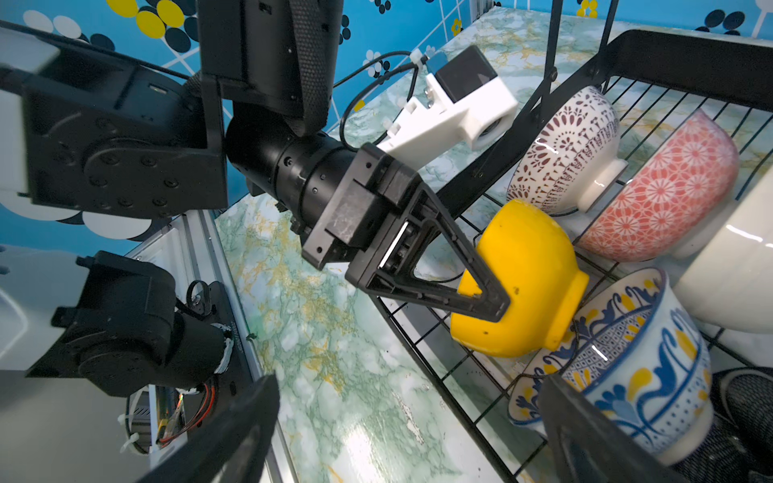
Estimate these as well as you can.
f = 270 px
Q: Sideways adjustment for the blue-yellow patterned bowl at 627,376 (metres)?
A: 0.094 meters to the right to line up with the blue-yellow patterned bowl at 627,376.
